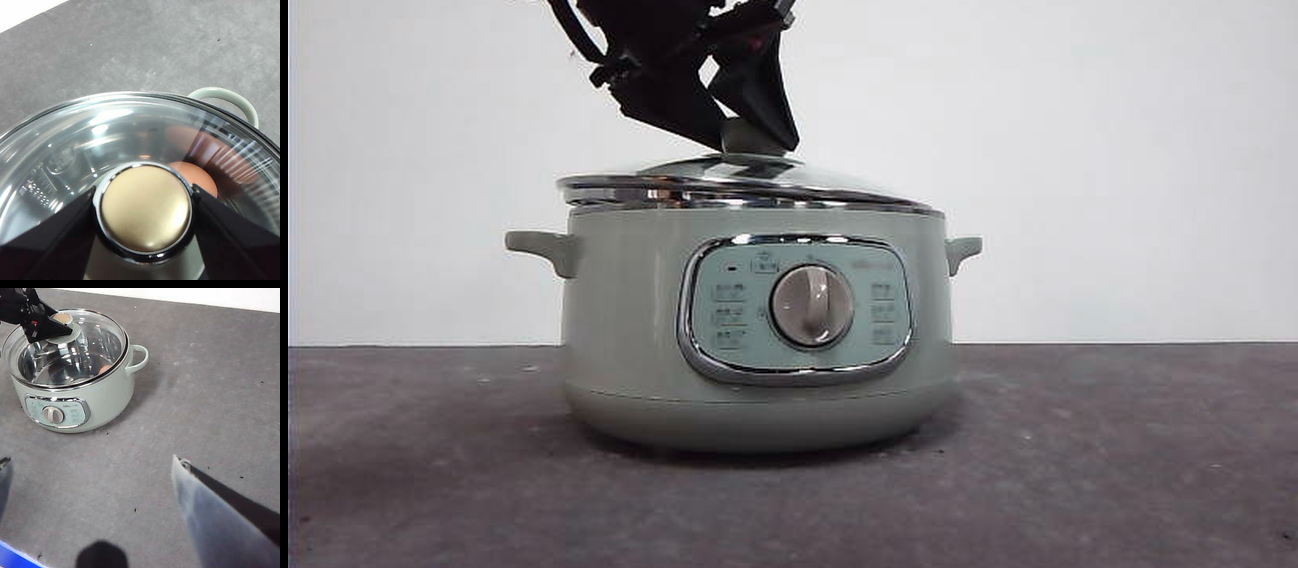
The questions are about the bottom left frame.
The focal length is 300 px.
Would moving the gripper 60 centimeters in its pointing direction leave it still before the pot at (79, 404)?

no

Sideways distance, fingertips to the pot at (79, 404)?

3.1 centimeters left

